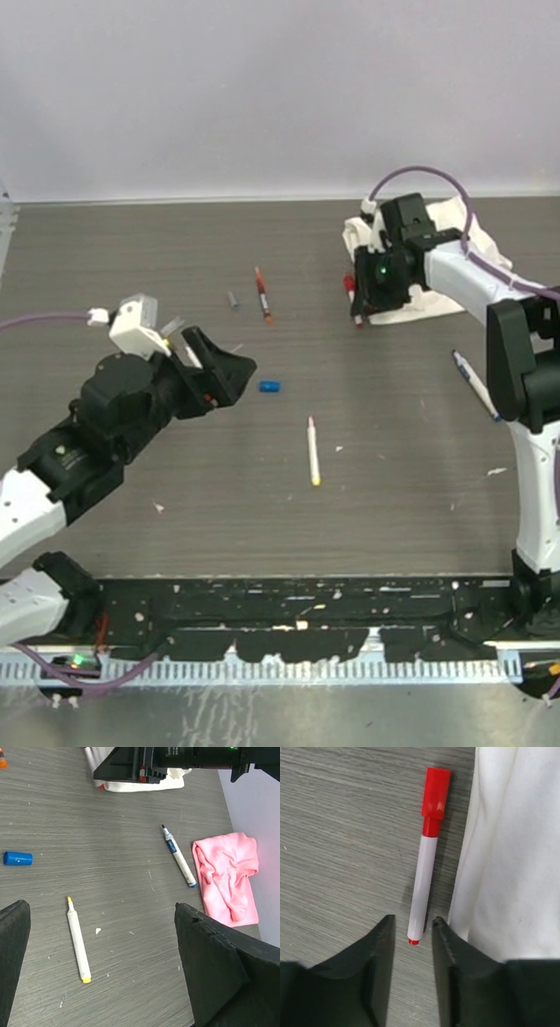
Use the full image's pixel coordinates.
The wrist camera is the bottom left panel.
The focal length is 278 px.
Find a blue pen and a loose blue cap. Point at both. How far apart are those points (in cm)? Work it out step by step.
Blue pen: pixel (178, 855), depth ≈ 53.8 cm
Loose blue cap: pixel (18, 858), depth ≈ 32.6 cm
Gap across the image ≈ 24.4 cm
Depth gap = 53.8 - 32.6 = 21.2 cm
Total distance = sqrt(gap across the image^2 + depth gap^2) = sqrt(24.4^2 + 21.2^2) = 32.3 cm
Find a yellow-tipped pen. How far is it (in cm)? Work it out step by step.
Location: (77, 939)
Edges: (68, 896), (86, 982)
Apparent span = sqrt((86 - 68)^2 + (982 - 896)^2) = 88 px
True span ≈ 11.3 cm
Distance from the camera = focal length * true span / apparent span = 278 * 11.3 / 88 = 35.7 cm
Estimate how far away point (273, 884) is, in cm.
71.6
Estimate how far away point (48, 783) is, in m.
0.395
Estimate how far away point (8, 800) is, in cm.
35.1
